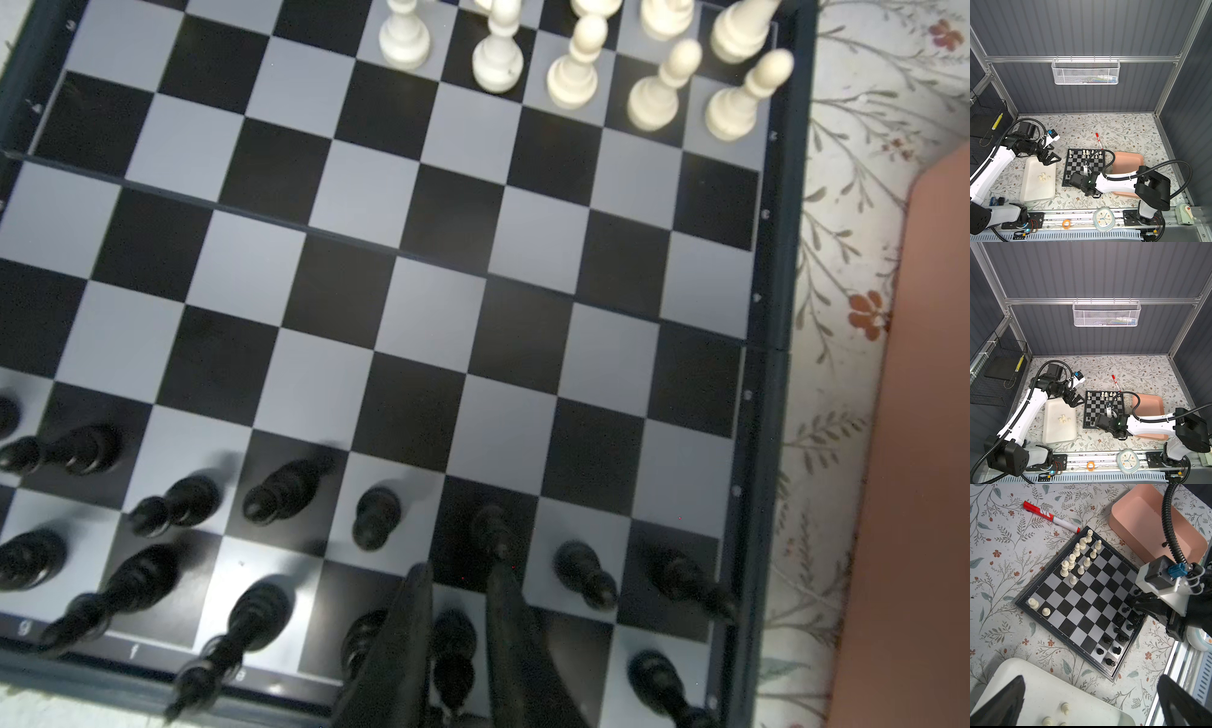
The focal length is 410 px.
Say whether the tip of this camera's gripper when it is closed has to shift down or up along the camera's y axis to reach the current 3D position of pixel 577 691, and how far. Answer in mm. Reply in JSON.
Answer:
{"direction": "down", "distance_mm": 35}

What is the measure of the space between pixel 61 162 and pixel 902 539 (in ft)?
0.901

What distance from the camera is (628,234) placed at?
131mm

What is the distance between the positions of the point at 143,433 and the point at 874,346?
24.5cm

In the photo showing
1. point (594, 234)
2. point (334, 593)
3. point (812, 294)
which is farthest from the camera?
point (812, 294)

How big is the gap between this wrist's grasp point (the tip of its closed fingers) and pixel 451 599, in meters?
0.021

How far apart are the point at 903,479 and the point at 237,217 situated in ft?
0.727

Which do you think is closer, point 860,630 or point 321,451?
point 321,451

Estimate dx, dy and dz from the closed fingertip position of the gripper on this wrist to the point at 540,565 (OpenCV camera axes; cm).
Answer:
(2.1, 0.4, 2.1)

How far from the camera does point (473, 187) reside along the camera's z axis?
125mm

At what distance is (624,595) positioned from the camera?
0.119 meters

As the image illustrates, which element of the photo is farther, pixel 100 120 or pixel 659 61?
pixel 659 61

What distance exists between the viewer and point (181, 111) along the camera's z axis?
0.383 ft

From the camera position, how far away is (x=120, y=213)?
111mm

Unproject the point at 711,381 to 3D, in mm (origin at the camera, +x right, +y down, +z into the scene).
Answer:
(69, 5, 129)

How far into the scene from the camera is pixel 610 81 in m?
0.136

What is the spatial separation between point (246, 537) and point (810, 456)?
0.610 ft

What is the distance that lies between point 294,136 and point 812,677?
0.767 feet

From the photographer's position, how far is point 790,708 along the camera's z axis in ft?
0.466

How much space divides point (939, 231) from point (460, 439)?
183 mm

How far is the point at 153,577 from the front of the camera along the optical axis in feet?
0.320

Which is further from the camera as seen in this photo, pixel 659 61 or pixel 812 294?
pixel 812 294

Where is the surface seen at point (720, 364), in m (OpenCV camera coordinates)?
(0.072, 0.000, 0.130)

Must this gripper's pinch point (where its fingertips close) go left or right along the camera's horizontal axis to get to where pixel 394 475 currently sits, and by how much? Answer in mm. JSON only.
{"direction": "left", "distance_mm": 19}

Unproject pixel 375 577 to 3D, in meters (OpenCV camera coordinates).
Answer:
(-0.030, 0.054, 0.110)

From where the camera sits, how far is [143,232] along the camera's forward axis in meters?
0.111

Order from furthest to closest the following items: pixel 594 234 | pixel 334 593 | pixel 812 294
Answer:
pixel 812 294 > pixel 594 234 > pixel 334 593
